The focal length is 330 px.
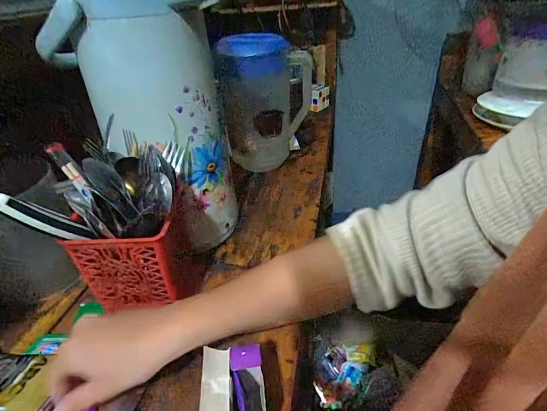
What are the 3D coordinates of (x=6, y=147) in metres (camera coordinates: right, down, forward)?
(-0.357, -0.077, 0.437)

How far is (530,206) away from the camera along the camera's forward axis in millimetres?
224

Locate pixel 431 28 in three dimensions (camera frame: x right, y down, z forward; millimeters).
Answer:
(443, -496, 916)

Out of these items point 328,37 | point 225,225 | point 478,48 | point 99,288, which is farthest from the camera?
point 328,37

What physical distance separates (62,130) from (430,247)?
0.460 meters

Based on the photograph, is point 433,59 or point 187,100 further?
point 433,59

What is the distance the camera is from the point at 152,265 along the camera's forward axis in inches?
12.64

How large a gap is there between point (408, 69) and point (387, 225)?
35.28 inches

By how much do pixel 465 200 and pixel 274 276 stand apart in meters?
0.172

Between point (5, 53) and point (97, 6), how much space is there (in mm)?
170

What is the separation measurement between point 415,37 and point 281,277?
0.936 meters

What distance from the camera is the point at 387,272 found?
297 mm

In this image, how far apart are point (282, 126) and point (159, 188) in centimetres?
33.4

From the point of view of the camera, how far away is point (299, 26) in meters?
0.811

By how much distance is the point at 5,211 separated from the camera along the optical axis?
258 millimetres

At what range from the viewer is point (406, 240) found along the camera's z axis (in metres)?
0.288

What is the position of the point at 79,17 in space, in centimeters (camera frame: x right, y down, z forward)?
(-18.1, -17.6, 30.6)

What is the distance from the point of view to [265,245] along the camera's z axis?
1.613 ft

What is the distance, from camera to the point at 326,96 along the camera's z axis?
0.904 metres

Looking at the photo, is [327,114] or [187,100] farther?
[327,114]

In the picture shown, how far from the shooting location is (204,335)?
0.912 feet

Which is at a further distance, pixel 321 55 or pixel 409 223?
pixel 321 55

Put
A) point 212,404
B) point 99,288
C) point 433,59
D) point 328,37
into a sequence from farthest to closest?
point 433,59, point 328,37, point 99,288, point 212,404
